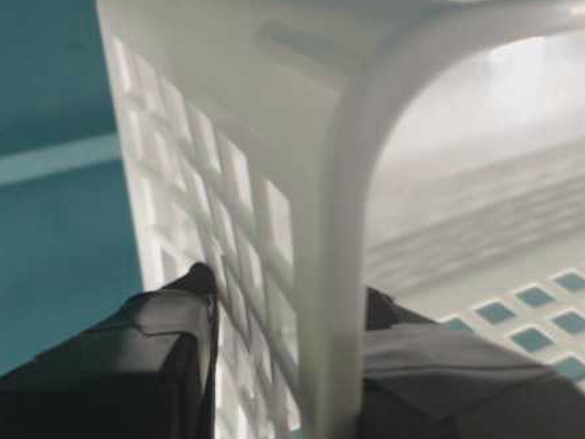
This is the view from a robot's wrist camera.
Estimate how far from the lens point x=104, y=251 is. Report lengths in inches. about 16.9 inches
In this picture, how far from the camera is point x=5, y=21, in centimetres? about 36.6 centimetres
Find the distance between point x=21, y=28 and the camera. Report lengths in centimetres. about 37.0 centimetres
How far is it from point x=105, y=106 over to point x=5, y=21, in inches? about 2.3 inches
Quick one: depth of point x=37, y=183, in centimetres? about 39.9 centimetres
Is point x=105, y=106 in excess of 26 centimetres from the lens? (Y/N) Y
